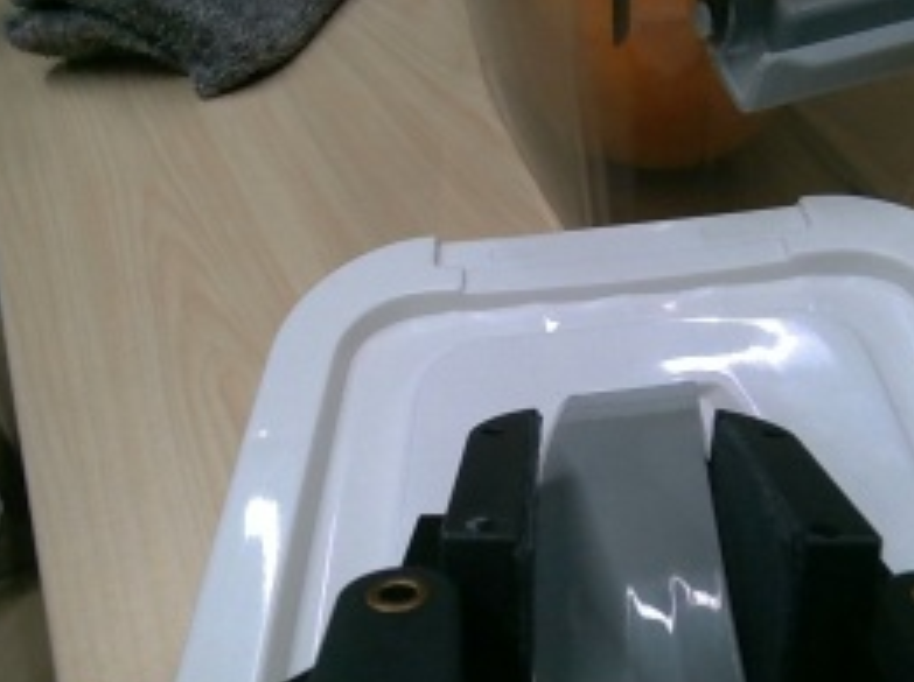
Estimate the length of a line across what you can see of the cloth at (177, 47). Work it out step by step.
Actual span ≈ 14.7 cm
Opposite edges: (19, 47), (302, 47)
Span in pixels = 302 - 19 = 283 px
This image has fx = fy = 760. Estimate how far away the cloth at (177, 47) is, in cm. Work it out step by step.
Depth = focal length × actual span / span in pixels = 760 × 14.7 / 283 = 39.5 cm
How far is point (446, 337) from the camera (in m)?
0.180
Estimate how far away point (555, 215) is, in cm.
31.6
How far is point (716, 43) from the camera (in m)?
0.180
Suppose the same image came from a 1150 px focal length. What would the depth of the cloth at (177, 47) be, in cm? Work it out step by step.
Depth = focal length × actual span / span in pixels = 1150 × 14.7 / 283 = 59.7 cm
